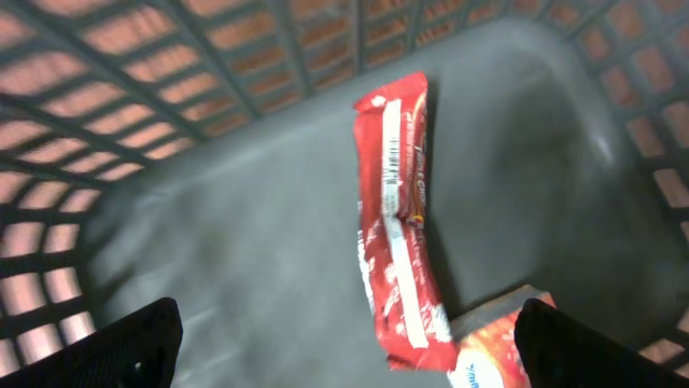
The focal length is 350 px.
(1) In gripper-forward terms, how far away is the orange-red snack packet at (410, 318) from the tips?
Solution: 0.076 meters
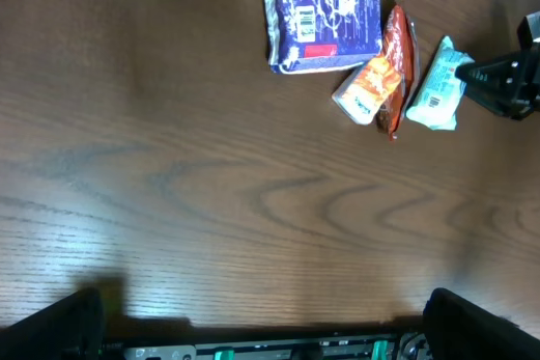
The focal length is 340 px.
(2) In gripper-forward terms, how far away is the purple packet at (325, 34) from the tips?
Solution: 0.312 meters
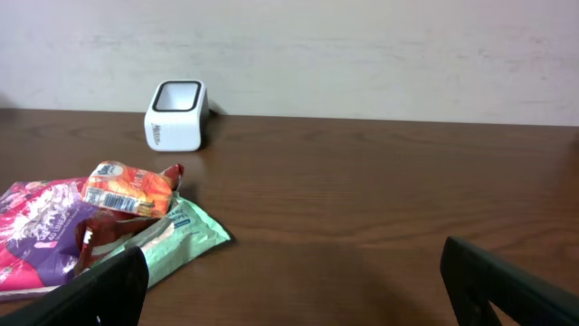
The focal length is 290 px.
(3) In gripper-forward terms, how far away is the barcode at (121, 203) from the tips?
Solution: 0.147 meters
